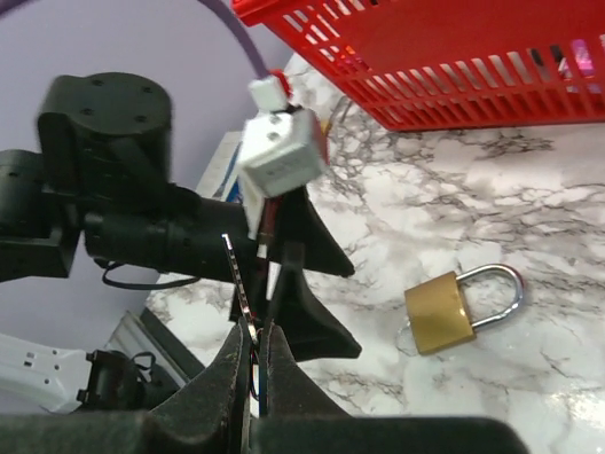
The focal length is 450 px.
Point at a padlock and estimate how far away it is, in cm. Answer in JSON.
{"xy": [441, 323], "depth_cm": 39.0}
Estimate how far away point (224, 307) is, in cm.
64.7
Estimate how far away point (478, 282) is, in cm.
40.2
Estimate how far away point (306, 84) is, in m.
0.76
